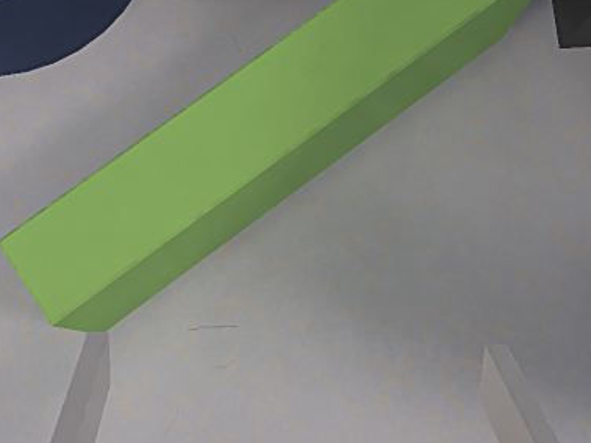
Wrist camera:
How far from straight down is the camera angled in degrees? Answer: 10°
